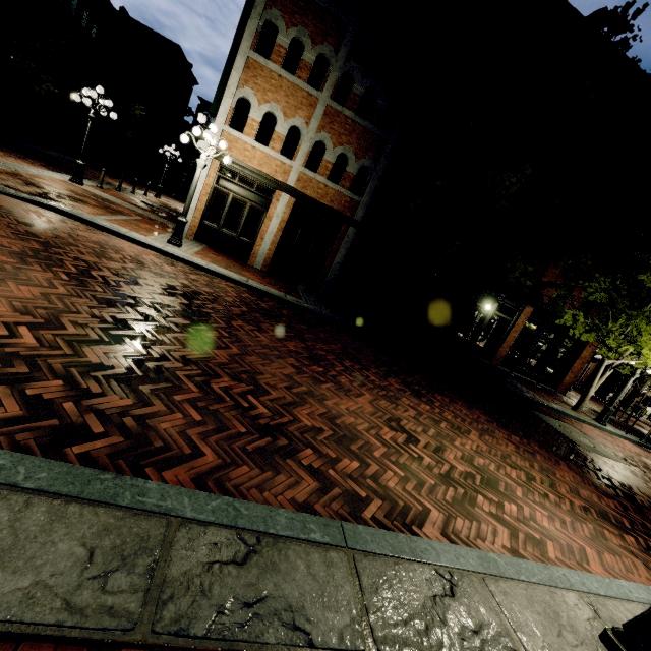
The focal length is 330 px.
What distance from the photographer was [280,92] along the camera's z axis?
11.6 metres

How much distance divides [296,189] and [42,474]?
12074 mm

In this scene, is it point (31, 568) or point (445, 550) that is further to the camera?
point (445, 550)

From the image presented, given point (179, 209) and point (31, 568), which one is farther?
point (179, 209)

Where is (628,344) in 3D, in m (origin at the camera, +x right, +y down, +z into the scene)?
(12.04, 0.75, 12.95)

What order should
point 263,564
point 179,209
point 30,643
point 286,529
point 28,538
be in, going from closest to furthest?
point 30,643, point 28,538, point 263,564, point 286,529, point 179,209

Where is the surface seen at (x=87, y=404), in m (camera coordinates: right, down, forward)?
(-2.07, 0.69, 2.83)

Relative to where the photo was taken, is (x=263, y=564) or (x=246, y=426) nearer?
(x=263, y=564)

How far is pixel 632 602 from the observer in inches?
132

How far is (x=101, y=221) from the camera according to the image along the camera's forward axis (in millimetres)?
8812

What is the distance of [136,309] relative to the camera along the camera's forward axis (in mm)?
5020

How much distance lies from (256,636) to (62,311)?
163 inches

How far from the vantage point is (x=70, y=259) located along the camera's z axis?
571 cm

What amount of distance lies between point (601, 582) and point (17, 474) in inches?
208

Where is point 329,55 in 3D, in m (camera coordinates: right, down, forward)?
(0.13, -9.53, 11.48)

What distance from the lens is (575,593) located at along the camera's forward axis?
3096 millimetres

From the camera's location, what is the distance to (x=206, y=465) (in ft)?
9.12

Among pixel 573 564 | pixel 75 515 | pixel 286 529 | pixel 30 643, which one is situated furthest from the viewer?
pixel 573 564

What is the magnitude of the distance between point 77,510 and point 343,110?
1380 centimetres

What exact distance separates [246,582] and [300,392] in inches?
118

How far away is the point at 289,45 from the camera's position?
37.2 feet

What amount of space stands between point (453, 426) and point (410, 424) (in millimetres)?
1367

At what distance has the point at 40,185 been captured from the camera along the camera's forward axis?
987 cm
